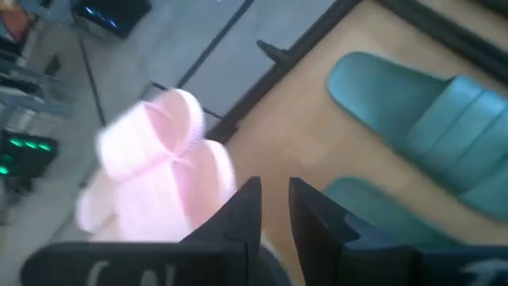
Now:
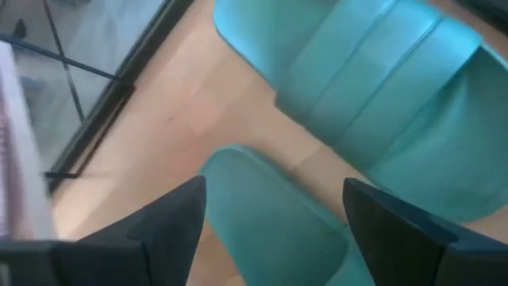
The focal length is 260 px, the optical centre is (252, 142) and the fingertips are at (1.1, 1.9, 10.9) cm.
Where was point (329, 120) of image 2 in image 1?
[441, 161]
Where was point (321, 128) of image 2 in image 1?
[436, 165]
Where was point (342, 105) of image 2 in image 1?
[449, 153]
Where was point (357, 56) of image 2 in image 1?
[456, 125]
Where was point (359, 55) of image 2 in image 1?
[458, 124]
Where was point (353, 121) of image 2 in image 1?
[458, 163]
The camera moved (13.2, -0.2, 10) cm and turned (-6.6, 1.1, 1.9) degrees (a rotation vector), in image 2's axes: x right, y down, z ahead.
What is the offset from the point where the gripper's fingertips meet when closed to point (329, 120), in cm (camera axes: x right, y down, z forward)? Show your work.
Same point in image 1: (441, 161)
Lens distortion: small
Without the rotation = (441, 161) rotated by (6.6, -1.1, -1.9) degrees = (433, 125)
Shift in x = 433 - 329 = 104 px
Pixels from centre = 433 - 252 = 181 px
Depth = (focal length * move right - pixels from centre * move ahead) / shift = (260 * 13.2 - 181 * 10) / 104 = (3432 - 1810) / 104 = 1622 / 104 = 15.6 cm
Right of the camera = (x - centre x) * depth / focal length = (329 - 252) * 15.6 / 260 = 4.6 cm
Down from the camera = (y - centre y) * depth / focal length = (120 - 142) * 15.6 / 260 = -1.3 cm
Offset = (right, down, depth) - fingertips = (4.6, -1.3, 15.6) - (1.1, 1.9, 10.9) = (3.5, -3.2, 4.7) cm
If I closed now, would that point be between the fingertips? no
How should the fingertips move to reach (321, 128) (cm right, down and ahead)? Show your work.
Same point in image 1: (436, 165)
Lens distortion: small
Without the rotation = (436, 165) rotated by (6.6, -1.1, -1.9) degrees = (428, 129)
Shift in x = 428 - 321 = 107 px
Pixels from centre = 428 - 252 = 176 px
Depth = (focal length * move right - pixels from centre * move ahead) / shift = (260 * 13.2 - 176 * 10) / 107 = (3432 - 1760) / 107 = 1672 / 107 = 15.6 cm
Right of the camera = (x - centre x) * depth / focal length = (321 - 252) * 15.6 / 260 = 4.1 cm
Down from the camera = (y - centre y) * depth / focal length = (128 - 142) * 15.6 / 260 = -0.8 cm
Offset = (right, down, depth) - fingertips = (4.1, -0.8, 15.6) - (1.1, 1.9, 10.9) = (3.0, -2.7, 4.7) cm
If I closed now, would that point be between the fingertips? no
